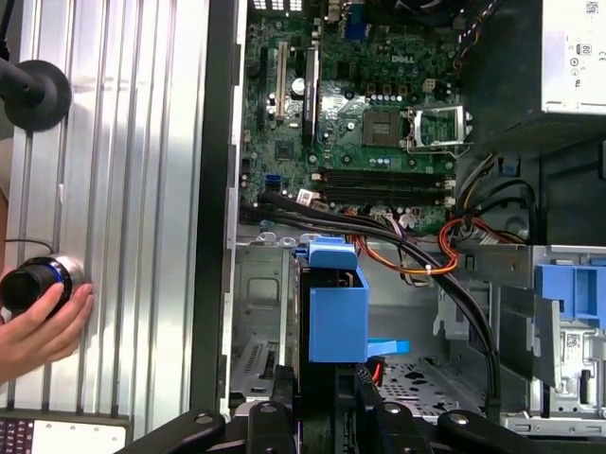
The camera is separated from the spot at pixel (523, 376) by 28.8 cm.
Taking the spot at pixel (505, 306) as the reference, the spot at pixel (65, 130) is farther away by 12.6 cm.
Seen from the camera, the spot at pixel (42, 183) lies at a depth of 43.5 cm.
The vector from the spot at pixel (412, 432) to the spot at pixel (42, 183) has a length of 49.1 cm.
